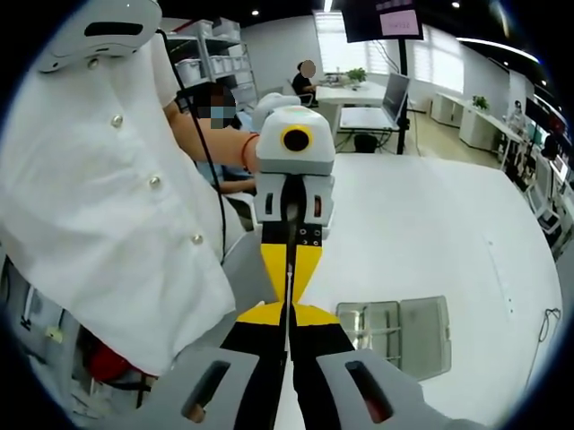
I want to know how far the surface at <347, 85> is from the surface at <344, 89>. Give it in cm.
24

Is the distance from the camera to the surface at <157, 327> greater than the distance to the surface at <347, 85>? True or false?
false

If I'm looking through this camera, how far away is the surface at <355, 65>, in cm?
318

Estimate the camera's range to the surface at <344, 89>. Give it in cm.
211

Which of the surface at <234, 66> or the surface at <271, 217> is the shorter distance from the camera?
surface at <271, 217>

